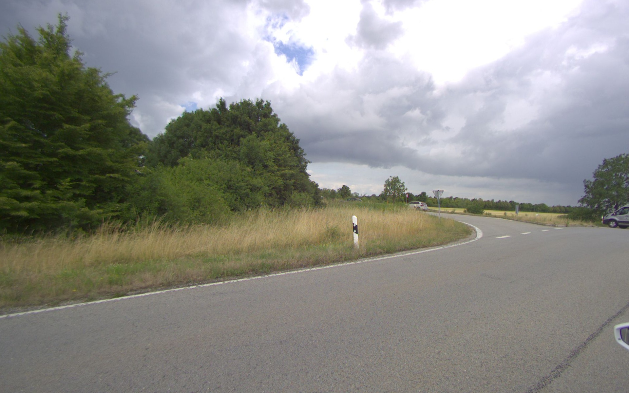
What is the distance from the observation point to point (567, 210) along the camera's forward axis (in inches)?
1717

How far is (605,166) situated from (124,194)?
51809 millimetres

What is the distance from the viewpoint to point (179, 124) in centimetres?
3134

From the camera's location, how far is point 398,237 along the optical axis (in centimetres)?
1139

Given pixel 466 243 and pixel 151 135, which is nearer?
pixel 466 243

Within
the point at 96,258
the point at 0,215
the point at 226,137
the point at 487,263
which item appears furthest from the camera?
the point at 226,137

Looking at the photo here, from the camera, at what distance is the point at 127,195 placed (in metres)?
11.7

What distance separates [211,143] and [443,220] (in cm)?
1887

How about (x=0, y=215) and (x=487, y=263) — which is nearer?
(x=487, y=263)

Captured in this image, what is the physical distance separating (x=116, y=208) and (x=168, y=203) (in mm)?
1717

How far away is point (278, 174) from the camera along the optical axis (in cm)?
2417

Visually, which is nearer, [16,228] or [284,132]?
[16,228]

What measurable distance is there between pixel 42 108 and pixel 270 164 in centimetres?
1591

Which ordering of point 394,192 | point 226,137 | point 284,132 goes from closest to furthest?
point 226,137, point 284,132, point 394,192

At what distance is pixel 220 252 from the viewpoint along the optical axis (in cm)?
801

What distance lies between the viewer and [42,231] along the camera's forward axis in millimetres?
9687

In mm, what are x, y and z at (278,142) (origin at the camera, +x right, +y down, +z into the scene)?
(-3112, -4403, 26467)

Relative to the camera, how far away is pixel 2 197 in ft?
29.1

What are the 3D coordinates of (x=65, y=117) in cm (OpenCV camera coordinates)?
(-824, -255, 1057)

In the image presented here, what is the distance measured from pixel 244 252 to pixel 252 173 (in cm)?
1584

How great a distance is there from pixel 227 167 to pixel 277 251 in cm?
1338

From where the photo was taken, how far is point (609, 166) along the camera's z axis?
41.7 m

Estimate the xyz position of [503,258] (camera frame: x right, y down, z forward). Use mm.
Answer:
(4856, 1488, 8380)
